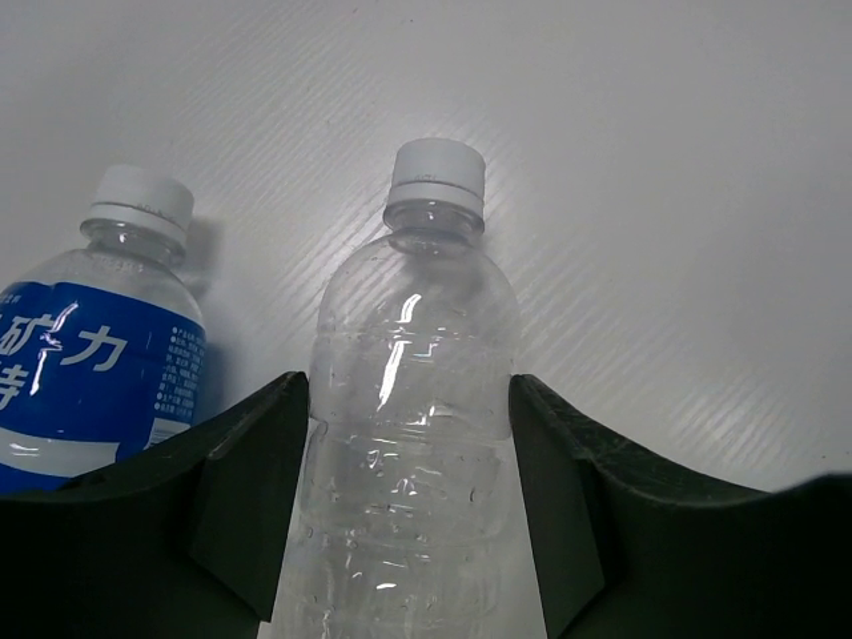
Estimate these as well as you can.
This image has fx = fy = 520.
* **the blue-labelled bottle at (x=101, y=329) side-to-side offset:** left: 84 mm
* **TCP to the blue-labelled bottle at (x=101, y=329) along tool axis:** 8 mm
